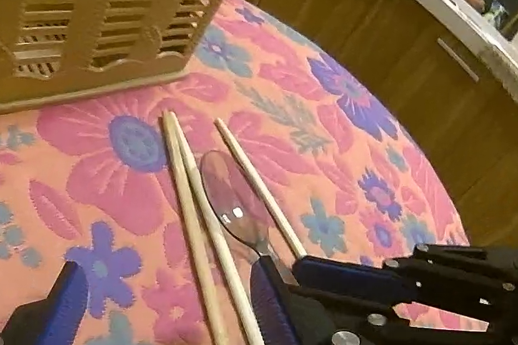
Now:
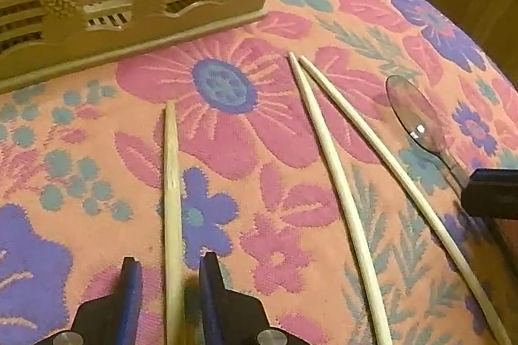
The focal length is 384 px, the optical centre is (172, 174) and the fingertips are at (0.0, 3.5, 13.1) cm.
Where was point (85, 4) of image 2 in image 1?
[17, 50]
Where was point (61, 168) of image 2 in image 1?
out of view
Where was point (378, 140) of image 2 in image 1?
[277, 205]
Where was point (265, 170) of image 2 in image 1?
[169, 228]
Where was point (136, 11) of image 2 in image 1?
[64, 62]
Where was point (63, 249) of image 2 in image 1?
out of view
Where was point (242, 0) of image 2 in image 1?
[165, 60]
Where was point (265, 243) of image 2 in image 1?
[165, 298]
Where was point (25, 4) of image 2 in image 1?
out of view
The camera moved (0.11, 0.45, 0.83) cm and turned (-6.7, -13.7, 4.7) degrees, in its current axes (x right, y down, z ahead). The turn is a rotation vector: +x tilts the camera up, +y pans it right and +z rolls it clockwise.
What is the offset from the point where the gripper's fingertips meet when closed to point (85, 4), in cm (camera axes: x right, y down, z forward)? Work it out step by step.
In image 1: (17, 50)
Lens distortion: too large to triangulate
Depth by eye ~ 15.3 cm
Right of the camera ~ -3.8 cm
Down from the camera ~ -7.4 cm
From the fingertips = (right, down, depth) - fingertips = (-3.8, -7.4, 15.3) - (0.0, 3.5, 13.1) = (-3.8, -10.9, 2.2) cm
Between the fingers? no
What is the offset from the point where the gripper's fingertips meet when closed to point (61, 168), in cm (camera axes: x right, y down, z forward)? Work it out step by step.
In image 1: out of view, so can't triangulate
Depth by eye ~ 15.1 cm
Right of the camera = (x - centre x) * depth / focal length = (61 - 172) * 15.1 / 384 = -4.4 cm
Down from the camera = (y - centre y) * depth / focal length = (168 - 174) * 15.1 / 384 = -0.2 cm
From the fingertips = (right, down, depth) - fingertips = (-4.4, -0.2, 15.1) - (0.0, 3.5, 13.1) = (-4.4, -3.7, 2.0) cm
Between the fingers? no
